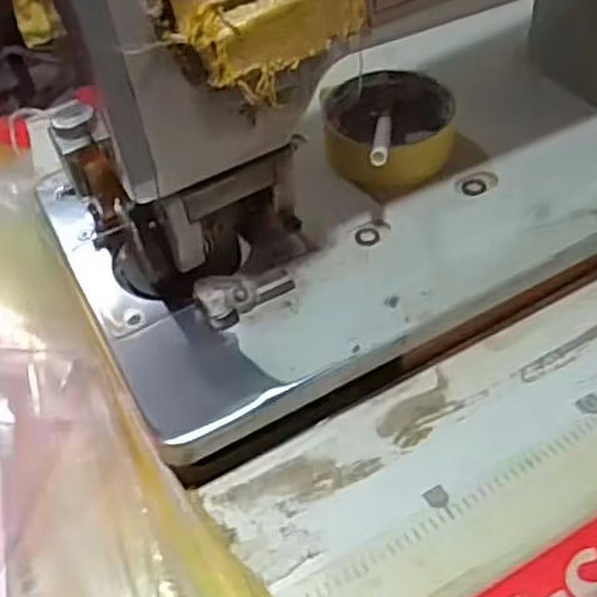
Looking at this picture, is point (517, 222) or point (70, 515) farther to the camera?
point (517, 222)

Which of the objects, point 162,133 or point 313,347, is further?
point 313,347

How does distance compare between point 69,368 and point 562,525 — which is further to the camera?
point 69,368

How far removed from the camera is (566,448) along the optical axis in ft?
1.283

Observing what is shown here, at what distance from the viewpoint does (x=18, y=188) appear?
480 mm

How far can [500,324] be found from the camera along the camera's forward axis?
0.441 meters

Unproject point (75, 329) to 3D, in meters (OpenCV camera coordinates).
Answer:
(-0.123, 0.017, 0.413)

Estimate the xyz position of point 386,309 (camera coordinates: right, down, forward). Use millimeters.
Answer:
(46, 6, 395)

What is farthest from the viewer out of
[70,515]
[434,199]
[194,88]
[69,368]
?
[434,199]

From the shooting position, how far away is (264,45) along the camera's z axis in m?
0.294

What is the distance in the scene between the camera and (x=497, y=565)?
1.163 feet

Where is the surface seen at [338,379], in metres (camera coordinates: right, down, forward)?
(0.020, 0.041, 0.386)

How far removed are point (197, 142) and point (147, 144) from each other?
0.023 metres

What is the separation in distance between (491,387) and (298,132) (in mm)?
205

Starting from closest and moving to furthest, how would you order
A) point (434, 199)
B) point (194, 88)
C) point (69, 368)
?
point (194, 88), point (69, 368), point (434, 199)

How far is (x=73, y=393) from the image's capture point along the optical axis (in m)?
0.393

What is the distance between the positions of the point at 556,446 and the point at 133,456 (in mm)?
215

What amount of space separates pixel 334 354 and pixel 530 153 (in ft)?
0.622

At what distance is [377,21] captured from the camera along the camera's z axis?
0.328m

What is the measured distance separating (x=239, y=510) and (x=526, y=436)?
0.505ft

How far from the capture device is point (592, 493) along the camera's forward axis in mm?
372

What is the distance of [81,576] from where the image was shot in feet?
1.112

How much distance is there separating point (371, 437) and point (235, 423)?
0.263 feet
